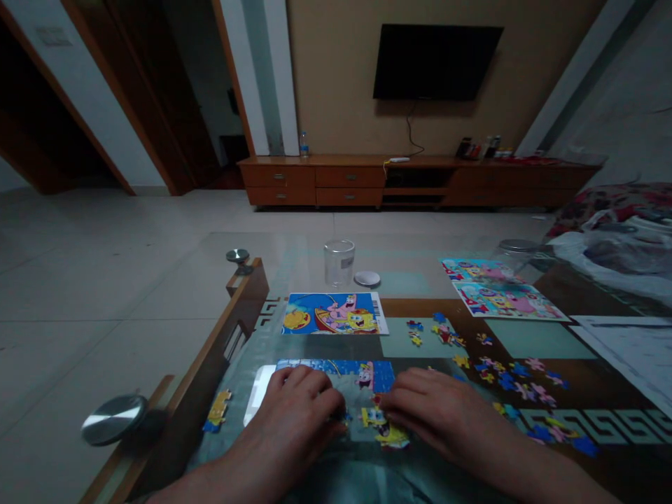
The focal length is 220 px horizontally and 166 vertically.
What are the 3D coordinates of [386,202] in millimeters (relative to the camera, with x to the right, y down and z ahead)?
(366, -476, 1588)

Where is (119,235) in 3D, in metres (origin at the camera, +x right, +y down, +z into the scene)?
(-1.380, -0.141, 1.382)

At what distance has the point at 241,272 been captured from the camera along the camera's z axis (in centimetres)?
57.8

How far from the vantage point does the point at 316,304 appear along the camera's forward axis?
387mm

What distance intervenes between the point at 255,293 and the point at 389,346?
0.37 meters

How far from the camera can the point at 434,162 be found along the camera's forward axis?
1.58 meters

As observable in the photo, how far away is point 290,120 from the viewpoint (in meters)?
1.49

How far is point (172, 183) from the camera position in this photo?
1888 millimetres

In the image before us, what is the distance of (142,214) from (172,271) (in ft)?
3.27

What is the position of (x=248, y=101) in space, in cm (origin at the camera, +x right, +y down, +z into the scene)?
(-57.3, -130.0, 139.2)

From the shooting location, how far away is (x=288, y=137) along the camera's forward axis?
61.27 inches

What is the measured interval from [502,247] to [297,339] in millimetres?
437

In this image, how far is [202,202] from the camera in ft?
6.20

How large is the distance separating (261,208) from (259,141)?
0.64 metres

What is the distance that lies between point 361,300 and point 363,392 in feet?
0.55

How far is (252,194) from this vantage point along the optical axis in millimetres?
1536

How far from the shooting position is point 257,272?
23.78 inches

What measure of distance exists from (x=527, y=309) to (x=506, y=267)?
148 mm
